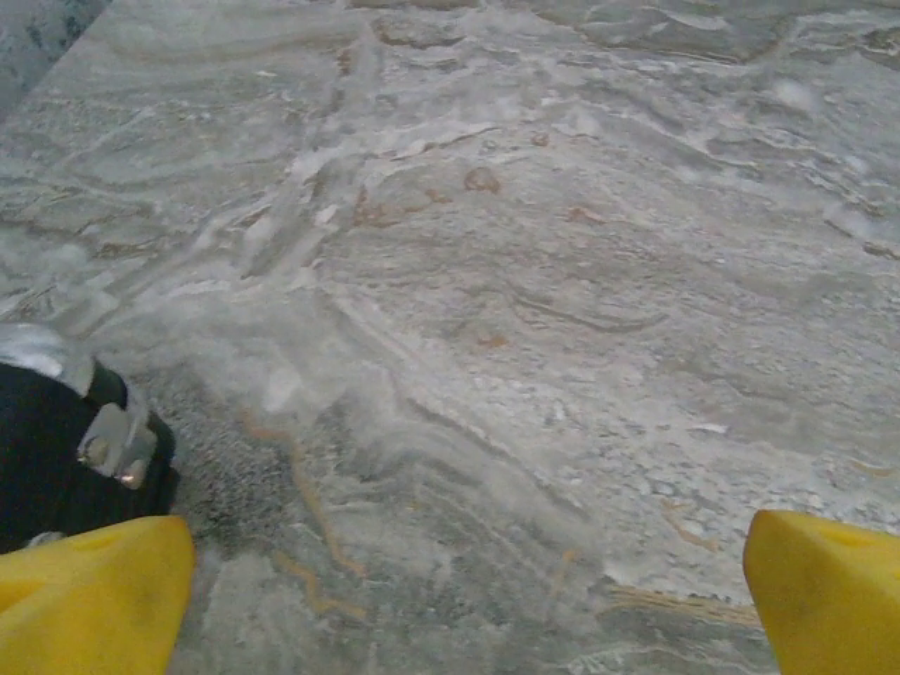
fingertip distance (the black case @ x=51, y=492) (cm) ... 7.8
